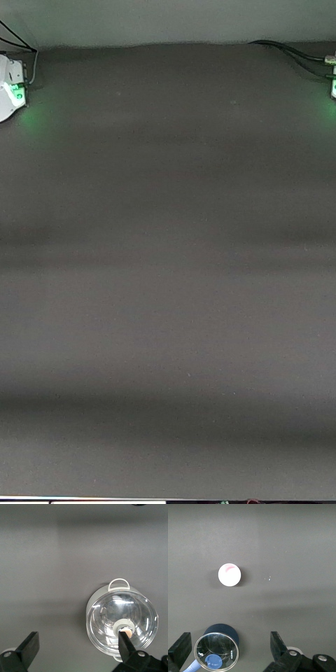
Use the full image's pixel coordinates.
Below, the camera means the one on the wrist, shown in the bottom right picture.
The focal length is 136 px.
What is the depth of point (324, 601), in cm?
53.8
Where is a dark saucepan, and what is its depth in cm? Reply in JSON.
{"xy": [218, 651], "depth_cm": 53.2}
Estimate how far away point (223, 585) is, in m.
0.545
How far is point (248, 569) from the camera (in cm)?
52.7
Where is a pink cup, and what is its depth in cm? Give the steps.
Location: (229, 575)
Edge pixels: (229, 563), (229, 586)
Apparent span = 586 - 563 = 23 px
Physical span ~ 8.4 cm
Depth = focal length * physical span / apparent span = 136 * 8.4 / 23 = 49.7 cm
